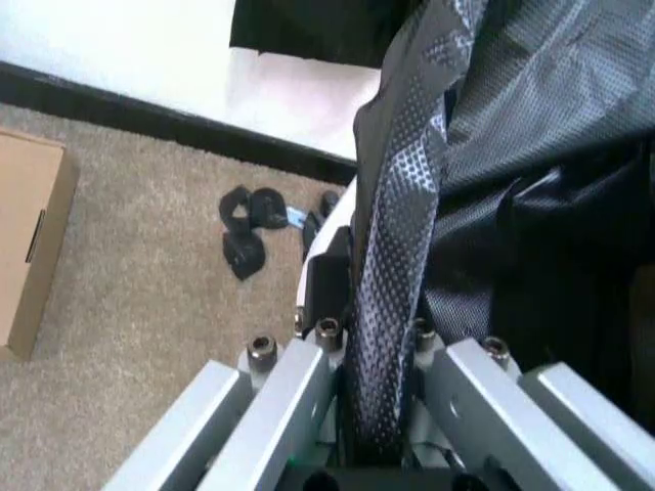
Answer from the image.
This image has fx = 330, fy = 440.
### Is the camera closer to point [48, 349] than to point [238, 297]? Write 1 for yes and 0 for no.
1

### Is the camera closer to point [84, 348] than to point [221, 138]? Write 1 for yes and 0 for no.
1

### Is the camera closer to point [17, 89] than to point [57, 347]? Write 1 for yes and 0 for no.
0

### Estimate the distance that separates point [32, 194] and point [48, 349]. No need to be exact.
Approx. 0.13 m.

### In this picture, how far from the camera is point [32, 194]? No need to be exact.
Approx. 0.36 m.

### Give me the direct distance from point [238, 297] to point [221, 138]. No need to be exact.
Approx. 0.19 m.

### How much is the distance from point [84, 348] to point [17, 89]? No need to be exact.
Approx. 0.28 m.

